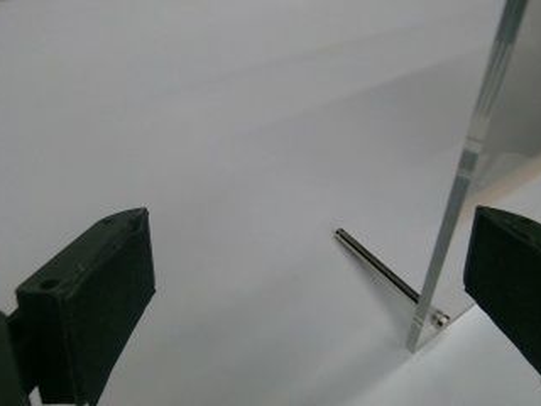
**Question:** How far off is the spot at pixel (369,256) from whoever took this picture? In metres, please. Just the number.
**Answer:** 0.191

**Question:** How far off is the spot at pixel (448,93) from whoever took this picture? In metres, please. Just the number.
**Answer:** 0.304

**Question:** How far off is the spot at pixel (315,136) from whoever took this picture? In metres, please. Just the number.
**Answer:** 0.256

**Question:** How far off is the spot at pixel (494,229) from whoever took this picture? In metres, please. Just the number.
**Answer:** 0.086

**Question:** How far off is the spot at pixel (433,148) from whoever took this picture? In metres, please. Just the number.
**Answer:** 0.259

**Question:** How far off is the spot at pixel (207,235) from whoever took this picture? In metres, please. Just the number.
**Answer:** 0.196

